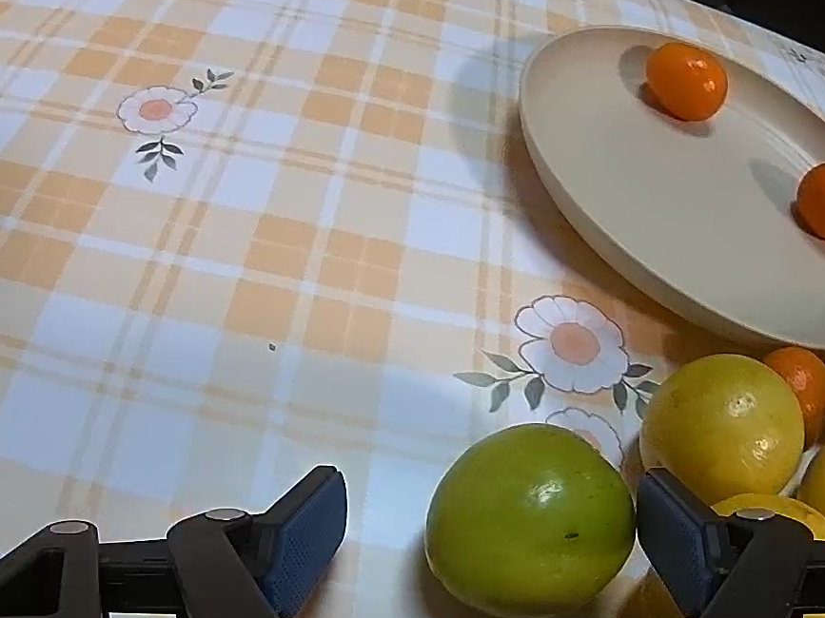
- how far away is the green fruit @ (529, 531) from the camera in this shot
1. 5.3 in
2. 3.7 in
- 1
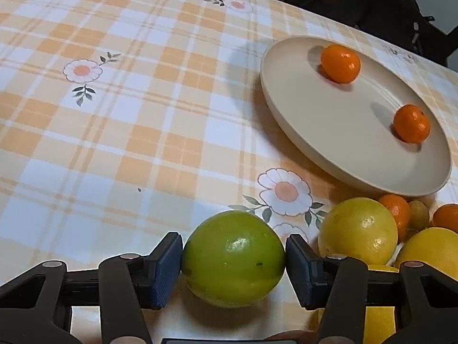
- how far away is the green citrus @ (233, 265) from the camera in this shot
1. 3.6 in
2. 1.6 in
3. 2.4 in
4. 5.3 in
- 4
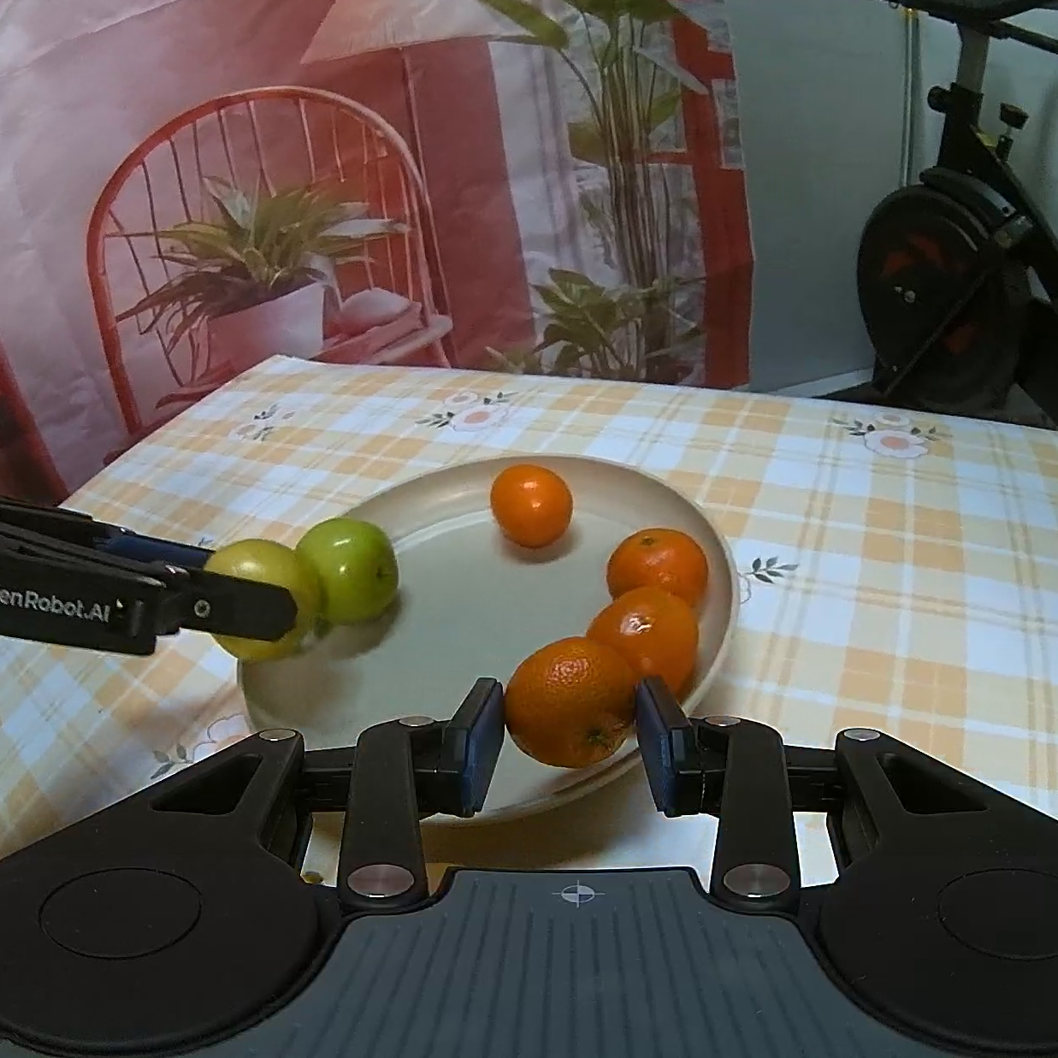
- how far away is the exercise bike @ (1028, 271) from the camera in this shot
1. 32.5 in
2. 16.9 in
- 1
